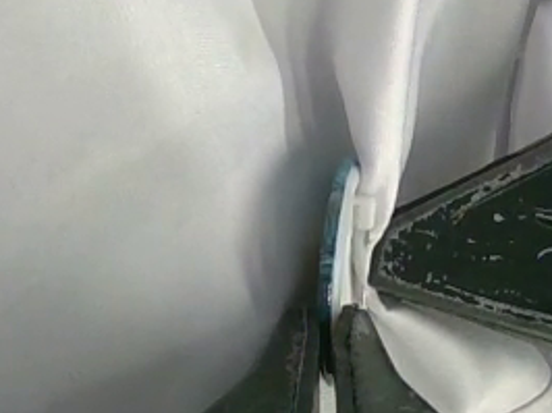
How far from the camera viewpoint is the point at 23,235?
9.8cm

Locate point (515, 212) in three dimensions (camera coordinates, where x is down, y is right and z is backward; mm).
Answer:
(1, 47, -158)

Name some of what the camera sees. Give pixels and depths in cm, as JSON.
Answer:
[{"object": "blue brooch", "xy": [335, 223], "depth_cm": 14.5}]

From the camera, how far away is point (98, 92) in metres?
0.102

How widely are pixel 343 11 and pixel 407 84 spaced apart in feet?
0.062

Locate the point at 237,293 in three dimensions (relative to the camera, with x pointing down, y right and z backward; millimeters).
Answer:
(14, -6, -130)

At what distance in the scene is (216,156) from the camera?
12.6 cm

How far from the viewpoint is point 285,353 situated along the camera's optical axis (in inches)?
4.51

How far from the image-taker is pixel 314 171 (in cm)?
15.3

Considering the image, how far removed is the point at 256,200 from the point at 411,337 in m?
0.058

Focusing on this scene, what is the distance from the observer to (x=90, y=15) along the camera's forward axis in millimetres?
101

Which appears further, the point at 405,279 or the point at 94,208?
the point at 405,279

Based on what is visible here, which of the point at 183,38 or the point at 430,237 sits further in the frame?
the point at 430,237

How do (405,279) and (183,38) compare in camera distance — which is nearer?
(183,38)

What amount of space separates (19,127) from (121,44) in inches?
0.83

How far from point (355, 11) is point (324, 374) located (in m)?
0.068

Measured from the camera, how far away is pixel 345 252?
0.482 feet

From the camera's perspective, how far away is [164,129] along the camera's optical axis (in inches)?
4.47
